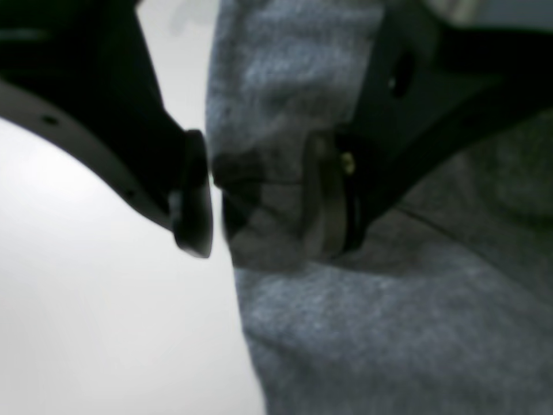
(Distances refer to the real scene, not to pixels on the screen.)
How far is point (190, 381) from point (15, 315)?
7.7 cm

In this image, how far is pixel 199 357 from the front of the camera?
12.2 centimetres

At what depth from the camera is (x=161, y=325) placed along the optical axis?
12.3cm

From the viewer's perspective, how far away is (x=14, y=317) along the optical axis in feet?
0.399

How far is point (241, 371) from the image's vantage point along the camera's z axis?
12.2 centimetres

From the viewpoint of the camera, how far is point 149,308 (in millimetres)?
123

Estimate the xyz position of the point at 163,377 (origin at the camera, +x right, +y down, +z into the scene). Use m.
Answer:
(-0.045, 0.068, 0.121)

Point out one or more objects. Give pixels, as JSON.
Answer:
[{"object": "shirt", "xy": [379, 334]}]

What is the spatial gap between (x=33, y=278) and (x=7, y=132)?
0.206ft

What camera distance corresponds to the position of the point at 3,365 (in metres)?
0.120

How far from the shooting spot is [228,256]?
0.125m

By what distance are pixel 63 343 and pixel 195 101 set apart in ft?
0.370

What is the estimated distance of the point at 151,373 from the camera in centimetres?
12.1

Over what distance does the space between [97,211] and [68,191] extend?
0.015 meters

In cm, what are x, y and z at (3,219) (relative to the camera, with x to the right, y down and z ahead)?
(-11.4, 0.5, 12.4)
